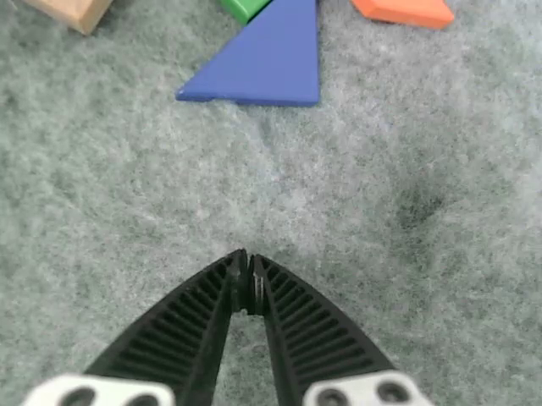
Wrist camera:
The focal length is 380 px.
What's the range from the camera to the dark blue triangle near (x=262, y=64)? Its depth is about 13.0 cm.
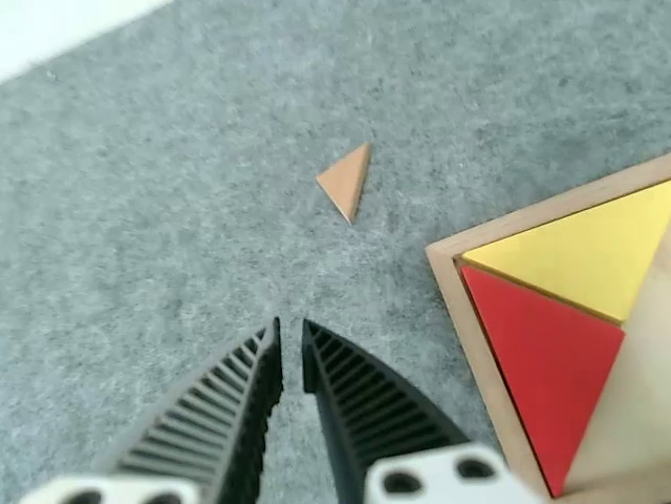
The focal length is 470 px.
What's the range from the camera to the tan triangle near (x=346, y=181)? Its depth is about 24.1 cm.
